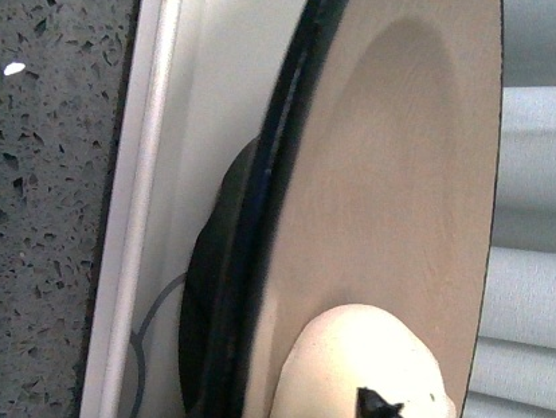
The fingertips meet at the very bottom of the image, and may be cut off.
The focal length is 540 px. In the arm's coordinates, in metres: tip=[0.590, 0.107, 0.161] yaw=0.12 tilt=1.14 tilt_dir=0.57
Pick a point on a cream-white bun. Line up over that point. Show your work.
Cream-white bun: at (337, 414)
Spot straight below the gripper: (128, 377)
Gap right in the image ~ 0.027 m
Gap up in the image ~ -0.009 m
Image right, in the arm's axes = (cos(yaw), sin(yaw)) = (cos(0.12), sin(0.12)) = (0.993, 0.120)
Image up, in the arm's axes = (-sin(yaw), cos(yaw)) = (-0.120, 0.993)
Move = gap right * image right + gap up * image up = 0.027 * (0.993, 0.120) + (-0.009) * (-0.120, 0.993) = (0.028, -0.006) m
Target = tip + move = (0.590, 0.107) + (0.028, -0.006) = (0.618, 0.101) m
Distance to move = sqrt(0.028**2 + (-0.006)**2) = 0.029 m
Lined up to begin with (within 0.02 m)? 0.029 >= 0.02, so no
